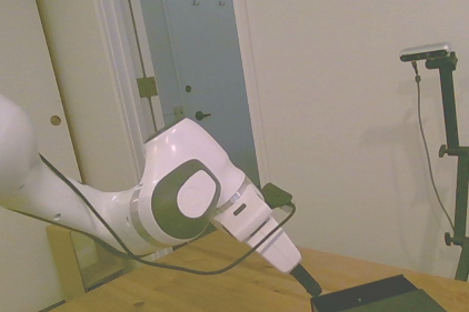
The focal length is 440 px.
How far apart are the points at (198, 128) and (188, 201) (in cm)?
11.9
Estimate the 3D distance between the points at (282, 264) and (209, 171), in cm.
16.3
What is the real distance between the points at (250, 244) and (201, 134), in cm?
16.6
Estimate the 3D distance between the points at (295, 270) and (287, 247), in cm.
7.2
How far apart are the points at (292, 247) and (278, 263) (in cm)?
3.0
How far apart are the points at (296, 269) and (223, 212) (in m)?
0.14
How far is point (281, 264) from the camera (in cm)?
60.4
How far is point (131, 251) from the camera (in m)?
0.59
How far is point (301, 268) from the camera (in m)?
0.66
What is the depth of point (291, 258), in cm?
60.7
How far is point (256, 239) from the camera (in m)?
0.60
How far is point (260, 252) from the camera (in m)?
0.59
